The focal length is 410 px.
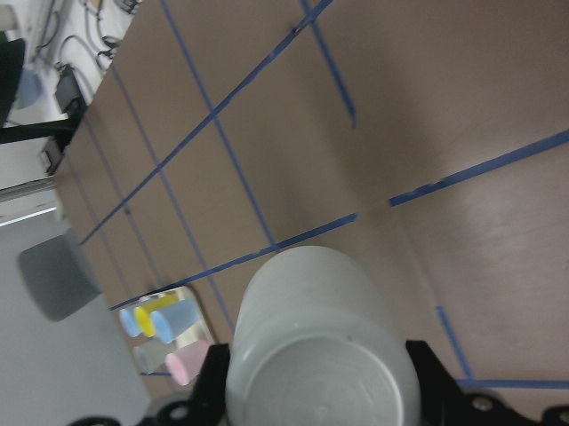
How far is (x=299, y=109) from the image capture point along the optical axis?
0.539m

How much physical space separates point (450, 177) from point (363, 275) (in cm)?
29.7

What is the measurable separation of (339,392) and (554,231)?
13.50 inches

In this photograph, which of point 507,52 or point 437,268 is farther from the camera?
point 437,268

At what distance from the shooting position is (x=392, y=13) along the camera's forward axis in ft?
1.360

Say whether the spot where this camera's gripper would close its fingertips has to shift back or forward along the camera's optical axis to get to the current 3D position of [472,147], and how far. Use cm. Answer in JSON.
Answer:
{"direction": "forward", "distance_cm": 24.4}

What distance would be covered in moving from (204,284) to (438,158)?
0.600 meters

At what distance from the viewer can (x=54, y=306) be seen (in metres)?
1.936

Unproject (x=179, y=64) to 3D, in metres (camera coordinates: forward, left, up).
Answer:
(0.685, 0.184, 0.244)

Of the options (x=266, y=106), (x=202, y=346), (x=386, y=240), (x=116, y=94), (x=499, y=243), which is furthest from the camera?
(x=202, y=346)

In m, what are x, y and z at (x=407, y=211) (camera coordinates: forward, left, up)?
(0.478, -0.137, -0.002)

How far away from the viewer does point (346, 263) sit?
0.571 ft

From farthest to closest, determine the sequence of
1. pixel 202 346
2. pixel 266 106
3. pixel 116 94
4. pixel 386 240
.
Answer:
pixel 202 346 → pixel 116 94 → pixel 266 106 → pixel 386 240

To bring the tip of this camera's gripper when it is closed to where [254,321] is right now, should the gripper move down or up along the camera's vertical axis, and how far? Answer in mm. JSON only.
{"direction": "up", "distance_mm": 23}

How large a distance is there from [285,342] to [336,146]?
41.5 cm

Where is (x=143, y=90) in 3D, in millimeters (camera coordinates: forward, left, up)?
(789, 280, 230)

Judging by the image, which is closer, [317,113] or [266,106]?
[317,113]

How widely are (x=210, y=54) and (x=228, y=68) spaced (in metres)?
0.045

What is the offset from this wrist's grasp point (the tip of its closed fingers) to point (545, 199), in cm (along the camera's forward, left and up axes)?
(21.5, -22.3, 7.0)

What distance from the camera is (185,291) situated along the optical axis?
3.034ft

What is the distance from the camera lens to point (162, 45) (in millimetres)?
701

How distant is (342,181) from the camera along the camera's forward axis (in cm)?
52.8

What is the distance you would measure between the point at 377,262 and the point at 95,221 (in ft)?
3.155

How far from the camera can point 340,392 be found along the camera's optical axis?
0.413 ft

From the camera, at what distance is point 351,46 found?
458 millimetres

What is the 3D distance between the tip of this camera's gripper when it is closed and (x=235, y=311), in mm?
691
